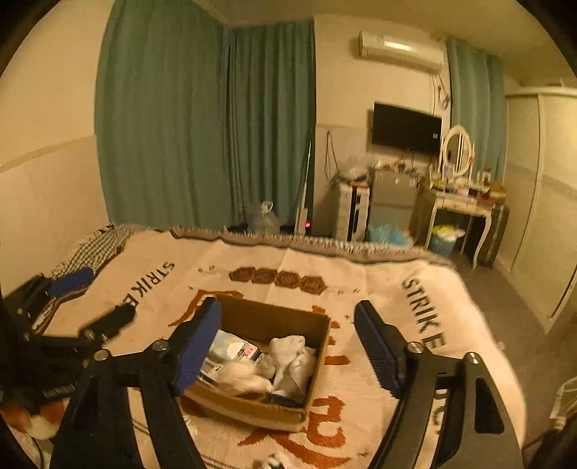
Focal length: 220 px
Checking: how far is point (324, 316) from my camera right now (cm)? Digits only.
35.8
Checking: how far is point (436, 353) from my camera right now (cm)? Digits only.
29.1
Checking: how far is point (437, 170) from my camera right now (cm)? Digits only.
174.5
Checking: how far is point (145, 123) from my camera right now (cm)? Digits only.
100.8
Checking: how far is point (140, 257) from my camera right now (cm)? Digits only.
59.7
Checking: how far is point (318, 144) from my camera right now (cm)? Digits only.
201.5
